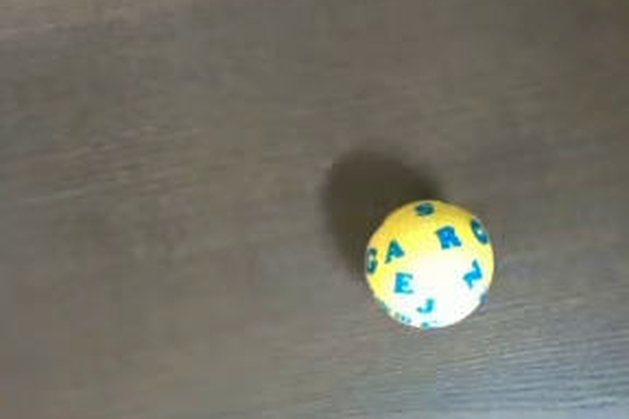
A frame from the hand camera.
Would cropping away the left half of this picture keep the ball in view?
yes

Which side of the ball would you tap to send it away from the middle of the picture, right or left?
left

